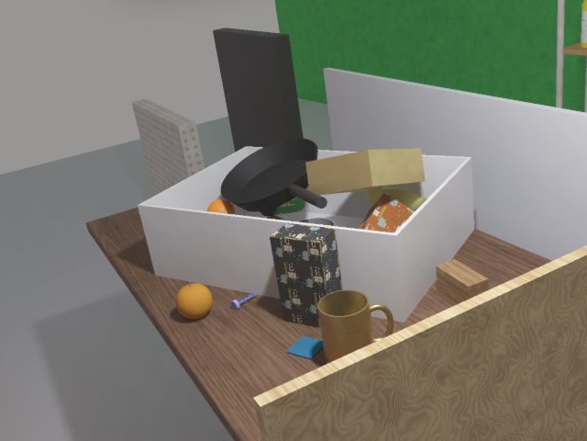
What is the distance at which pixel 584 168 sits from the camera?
1270 mm

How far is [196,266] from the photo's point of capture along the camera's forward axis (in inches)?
54.30

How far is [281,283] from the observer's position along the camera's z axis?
117.2 cm

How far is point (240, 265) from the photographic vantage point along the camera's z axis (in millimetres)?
1307

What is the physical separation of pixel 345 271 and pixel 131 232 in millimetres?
757

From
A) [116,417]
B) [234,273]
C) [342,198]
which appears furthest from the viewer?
[116,417]

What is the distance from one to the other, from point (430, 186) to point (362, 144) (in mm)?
568

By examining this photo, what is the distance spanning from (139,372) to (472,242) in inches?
59.21

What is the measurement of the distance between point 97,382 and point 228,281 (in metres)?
1.304

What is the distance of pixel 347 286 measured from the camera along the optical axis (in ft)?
3.875

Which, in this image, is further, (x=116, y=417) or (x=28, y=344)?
(x=28, y=344)

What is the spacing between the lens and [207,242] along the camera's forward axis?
52.36 inches

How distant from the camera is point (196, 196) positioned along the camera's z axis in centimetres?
154.5

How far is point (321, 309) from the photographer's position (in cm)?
104.6

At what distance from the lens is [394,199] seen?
4.286 ft

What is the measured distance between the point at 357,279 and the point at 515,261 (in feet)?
1.159

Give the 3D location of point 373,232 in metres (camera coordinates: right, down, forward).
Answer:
(0.136, 0.021, 1.102)

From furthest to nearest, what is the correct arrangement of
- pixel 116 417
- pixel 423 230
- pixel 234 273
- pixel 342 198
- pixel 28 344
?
pixel 28 344, pixel 116 417, pixel 342 198, pixel 234 273, pixel 423 230

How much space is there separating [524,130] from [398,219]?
358mm

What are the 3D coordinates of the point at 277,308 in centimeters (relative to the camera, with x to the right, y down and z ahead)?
(-3.1, 16.9, 125.4)

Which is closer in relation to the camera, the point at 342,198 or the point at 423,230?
the point at 423,230

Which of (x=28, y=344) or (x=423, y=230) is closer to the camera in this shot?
(x=423, y=230)

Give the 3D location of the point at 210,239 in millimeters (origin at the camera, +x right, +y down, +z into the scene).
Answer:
(-168, 38, 1322)
